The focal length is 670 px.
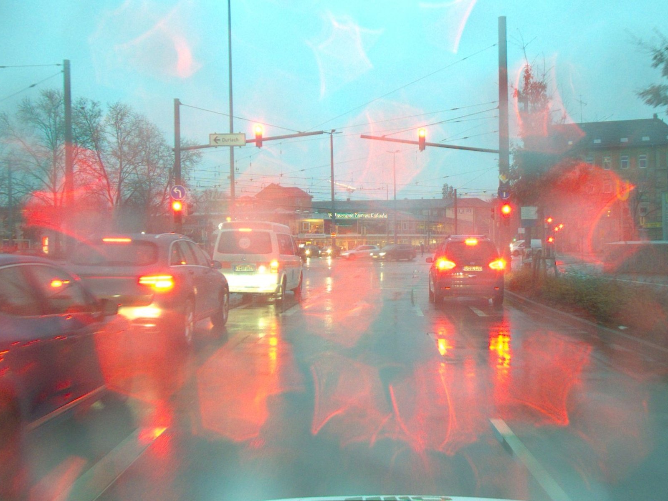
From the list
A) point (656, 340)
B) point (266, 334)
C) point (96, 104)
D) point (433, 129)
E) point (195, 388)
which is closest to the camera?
point (195, 388)

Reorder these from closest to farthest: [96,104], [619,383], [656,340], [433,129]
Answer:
[619,383], [656,340], [96,104], [433,129]

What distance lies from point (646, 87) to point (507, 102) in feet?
63.1

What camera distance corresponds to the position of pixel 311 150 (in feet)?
93.8

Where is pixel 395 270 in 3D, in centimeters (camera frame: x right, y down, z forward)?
(162, 50, 1747)

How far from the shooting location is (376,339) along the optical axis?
443 inches

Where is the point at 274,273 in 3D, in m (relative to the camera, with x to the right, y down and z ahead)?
(-1.57, 0.58, 17.71)

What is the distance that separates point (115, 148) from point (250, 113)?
558 cm

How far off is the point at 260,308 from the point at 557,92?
35.5 ft

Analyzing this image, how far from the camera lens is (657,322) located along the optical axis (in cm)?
1027

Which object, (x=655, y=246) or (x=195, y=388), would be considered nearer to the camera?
(x=195, y=388)

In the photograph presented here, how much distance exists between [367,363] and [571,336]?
8.25 m

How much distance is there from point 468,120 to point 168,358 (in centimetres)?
2183

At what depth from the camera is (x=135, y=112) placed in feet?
90.0

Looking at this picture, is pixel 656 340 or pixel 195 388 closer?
pixel 195 388

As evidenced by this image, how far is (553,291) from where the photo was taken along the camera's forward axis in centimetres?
1705

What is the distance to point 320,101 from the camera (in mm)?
28391

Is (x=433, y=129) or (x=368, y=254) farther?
(x=368, y=254)

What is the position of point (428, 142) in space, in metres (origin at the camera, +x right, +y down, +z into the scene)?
(4.05, -4.36, 28.59)

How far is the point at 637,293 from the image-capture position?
42.8 feet

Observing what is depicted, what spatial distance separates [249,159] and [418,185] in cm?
728

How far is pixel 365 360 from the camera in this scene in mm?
9130

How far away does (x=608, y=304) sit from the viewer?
1238cm
